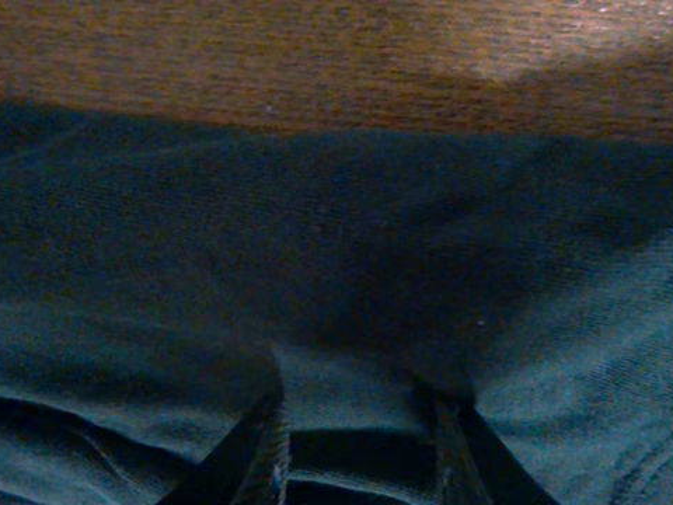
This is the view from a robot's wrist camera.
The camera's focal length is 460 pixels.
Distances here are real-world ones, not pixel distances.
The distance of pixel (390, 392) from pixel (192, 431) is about 5 cm.
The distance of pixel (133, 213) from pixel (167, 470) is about 7 cm.
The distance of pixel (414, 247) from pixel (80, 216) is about 7 cm.
